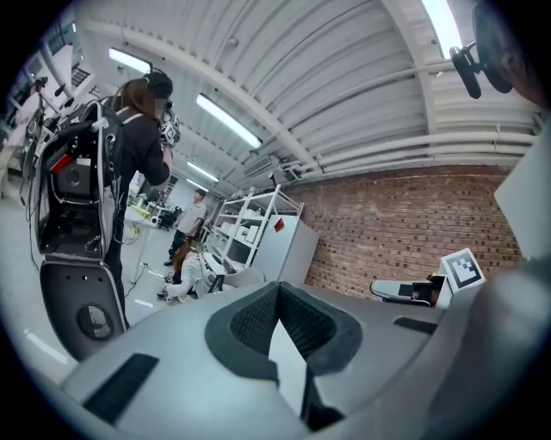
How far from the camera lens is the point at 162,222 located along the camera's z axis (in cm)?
437.4

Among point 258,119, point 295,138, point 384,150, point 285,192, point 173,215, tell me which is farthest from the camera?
point 173,215

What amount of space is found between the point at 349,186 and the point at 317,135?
97.6 centimetres

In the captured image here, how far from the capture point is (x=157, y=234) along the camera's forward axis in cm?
347.2

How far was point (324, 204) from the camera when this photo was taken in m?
2.074

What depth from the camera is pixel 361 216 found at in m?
1.531

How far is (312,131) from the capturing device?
1827 mm

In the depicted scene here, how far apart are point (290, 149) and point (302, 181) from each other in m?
0.818

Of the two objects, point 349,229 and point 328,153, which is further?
point 328,153

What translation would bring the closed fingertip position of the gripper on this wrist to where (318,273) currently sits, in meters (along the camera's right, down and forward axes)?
(0.526, 0.695, 1.522)

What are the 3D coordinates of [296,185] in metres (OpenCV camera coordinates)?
(0.409, -0.745, 2.855)

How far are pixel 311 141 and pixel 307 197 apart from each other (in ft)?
3.325

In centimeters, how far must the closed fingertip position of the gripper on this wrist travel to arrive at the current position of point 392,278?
155.2

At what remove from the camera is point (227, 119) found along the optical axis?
1584 mm

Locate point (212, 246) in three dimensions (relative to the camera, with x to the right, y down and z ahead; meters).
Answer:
(-1.718, 0.730, 3.132)

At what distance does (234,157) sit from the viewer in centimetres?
333.0

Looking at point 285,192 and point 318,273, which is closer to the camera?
point 318,273

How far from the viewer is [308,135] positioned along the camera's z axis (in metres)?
1.920

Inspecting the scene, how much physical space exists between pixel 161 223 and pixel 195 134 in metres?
4.004

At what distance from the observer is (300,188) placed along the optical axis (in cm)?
268.6

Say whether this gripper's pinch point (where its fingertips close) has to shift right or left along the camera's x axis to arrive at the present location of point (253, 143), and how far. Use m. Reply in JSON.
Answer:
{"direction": "left", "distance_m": 0.420}

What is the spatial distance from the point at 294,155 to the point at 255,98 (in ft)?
4.334

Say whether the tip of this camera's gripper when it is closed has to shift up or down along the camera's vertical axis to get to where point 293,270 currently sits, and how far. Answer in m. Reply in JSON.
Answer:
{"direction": "down", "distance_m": 0.562}

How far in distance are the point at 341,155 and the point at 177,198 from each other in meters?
6.064

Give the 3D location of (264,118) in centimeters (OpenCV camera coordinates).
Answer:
(-20.3, -149.2, 165.0)

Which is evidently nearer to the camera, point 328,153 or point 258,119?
point 258,119

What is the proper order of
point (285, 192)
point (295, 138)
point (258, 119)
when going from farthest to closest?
point (285, 192)
point (295, 138)
point (258, 119)
